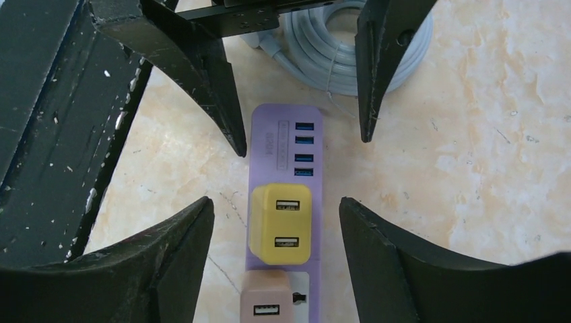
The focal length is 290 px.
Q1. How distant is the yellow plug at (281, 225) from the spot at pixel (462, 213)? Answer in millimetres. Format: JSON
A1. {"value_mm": 163}

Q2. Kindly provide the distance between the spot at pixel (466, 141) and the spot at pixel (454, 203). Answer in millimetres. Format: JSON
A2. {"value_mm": 51}

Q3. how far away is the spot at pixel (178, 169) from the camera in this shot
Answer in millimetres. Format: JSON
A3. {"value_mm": 221}

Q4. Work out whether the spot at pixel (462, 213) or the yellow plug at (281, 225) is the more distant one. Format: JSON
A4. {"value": "spot at pixel (462, 213)"}

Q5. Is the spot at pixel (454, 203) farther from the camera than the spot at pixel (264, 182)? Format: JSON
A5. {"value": true}

